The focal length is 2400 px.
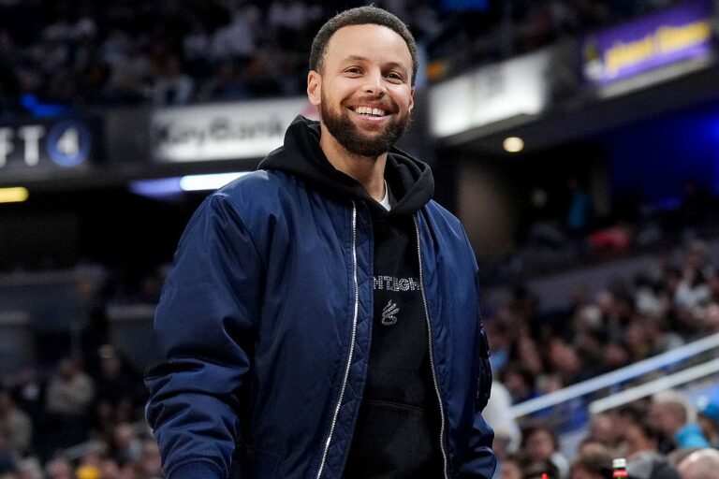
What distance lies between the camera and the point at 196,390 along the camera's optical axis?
4.08m

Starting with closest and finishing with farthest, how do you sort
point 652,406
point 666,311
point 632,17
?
1. point 652,406
2. point 666,311
3. point 632,17

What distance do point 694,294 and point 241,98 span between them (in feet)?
42.6

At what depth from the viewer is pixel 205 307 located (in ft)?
13.7

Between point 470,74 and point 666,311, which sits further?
point 470,74

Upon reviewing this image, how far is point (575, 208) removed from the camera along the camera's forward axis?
31.0m

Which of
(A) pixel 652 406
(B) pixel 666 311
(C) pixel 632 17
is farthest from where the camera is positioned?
(C) pixel 632 17

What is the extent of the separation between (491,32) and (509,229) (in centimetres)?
561

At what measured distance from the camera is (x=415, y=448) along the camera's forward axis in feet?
14.4

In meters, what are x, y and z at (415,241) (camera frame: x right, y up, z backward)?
(0.11, 0.00, -4.71)

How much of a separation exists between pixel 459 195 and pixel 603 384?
15.9 m

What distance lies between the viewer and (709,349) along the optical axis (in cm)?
1594

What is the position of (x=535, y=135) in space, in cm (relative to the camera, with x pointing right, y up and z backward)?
(217, 129, -2970)

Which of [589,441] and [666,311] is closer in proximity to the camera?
[589,441]

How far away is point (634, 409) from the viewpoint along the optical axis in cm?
1424

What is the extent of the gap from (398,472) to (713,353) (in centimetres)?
1198

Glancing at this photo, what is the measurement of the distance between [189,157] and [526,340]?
37.5 feet

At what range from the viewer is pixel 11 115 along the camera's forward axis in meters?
32.5

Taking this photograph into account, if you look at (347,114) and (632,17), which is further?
(632,17)

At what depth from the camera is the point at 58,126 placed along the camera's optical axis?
105 feet

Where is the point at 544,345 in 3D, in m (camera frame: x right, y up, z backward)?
(1.63, -0.94, -21.15)

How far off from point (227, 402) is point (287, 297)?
26cm

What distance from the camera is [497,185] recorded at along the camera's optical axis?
3329 centimetres
